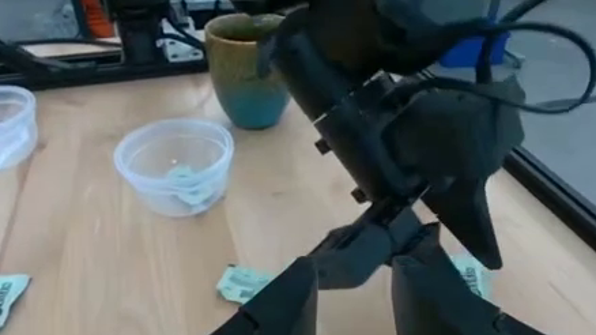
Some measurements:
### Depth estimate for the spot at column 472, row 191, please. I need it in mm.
Somewhere near 261 millimeters.

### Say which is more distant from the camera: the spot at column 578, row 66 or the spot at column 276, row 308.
The more distant is the spot at column 578, row 66.

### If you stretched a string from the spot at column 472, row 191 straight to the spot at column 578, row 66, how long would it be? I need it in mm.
Looks like 3132 millimeters.

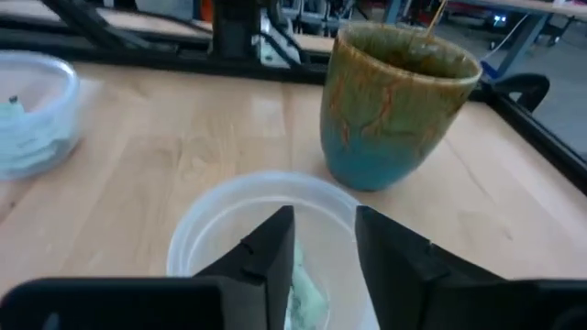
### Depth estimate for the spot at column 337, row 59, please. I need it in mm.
Somewhere near 194 millimeters.

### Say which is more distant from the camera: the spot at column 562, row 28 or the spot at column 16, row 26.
The more distant is the spot at column 562, row 28.

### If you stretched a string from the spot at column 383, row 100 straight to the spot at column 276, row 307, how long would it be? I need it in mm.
Looks like 141 millimeters.

